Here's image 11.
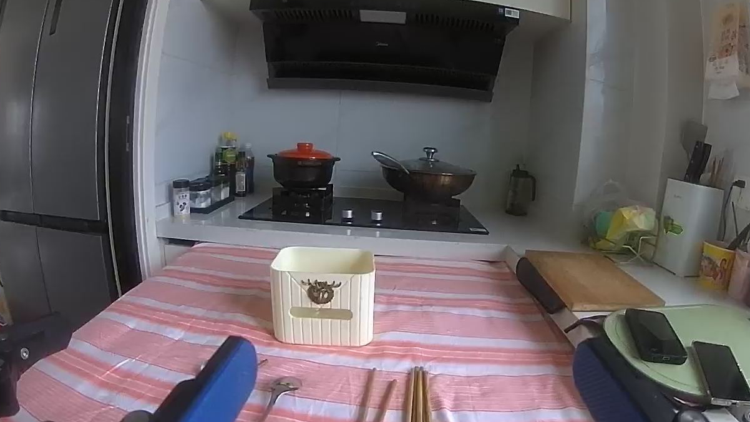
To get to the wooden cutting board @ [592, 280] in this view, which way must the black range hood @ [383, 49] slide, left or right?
Right.
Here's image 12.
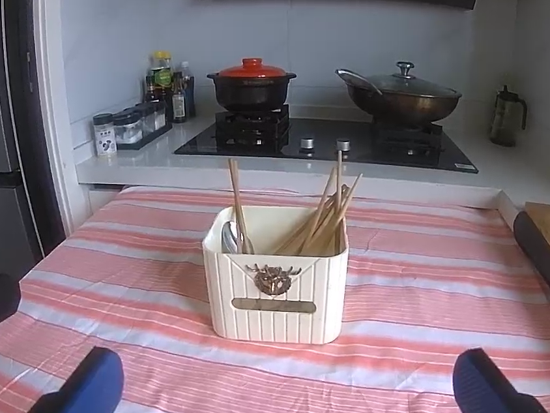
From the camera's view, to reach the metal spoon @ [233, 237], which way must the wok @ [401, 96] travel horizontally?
Left.
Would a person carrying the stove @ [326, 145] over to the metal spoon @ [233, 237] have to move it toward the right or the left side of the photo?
Left.
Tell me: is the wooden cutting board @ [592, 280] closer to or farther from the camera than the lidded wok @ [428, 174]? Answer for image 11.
Closer.
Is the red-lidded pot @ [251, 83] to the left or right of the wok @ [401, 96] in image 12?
Left.
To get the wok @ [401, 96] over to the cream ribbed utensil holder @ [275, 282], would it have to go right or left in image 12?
Left.
